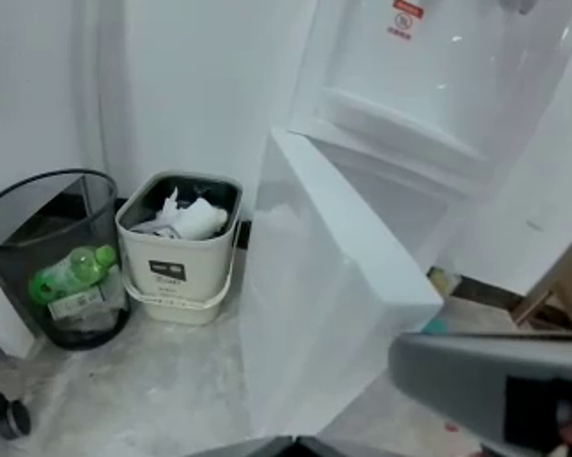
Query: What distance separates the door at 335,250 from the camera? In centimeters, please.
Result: around 13.3 cm
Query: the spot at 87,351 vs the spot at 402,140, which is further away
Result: the spot at 87,351
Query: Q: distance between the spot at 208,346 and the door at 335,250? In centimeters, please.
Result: around 42.0 cm
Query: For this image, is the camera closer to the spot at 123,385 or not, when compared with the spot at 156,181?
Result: yes
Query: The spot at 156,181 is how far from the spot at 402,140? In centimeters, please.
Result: around 47.0 cm
